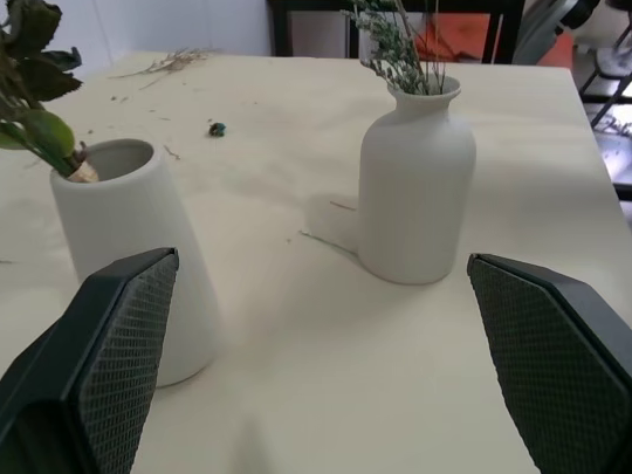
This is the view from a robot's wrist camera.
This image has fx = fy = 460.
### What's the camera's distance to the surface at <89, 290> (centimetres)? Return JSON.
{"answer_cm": 7.3}

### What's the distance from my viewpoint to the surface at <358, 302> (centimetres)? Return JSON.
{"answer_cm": 33.0}

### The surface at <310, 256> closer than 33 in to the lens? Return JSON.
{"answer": true}

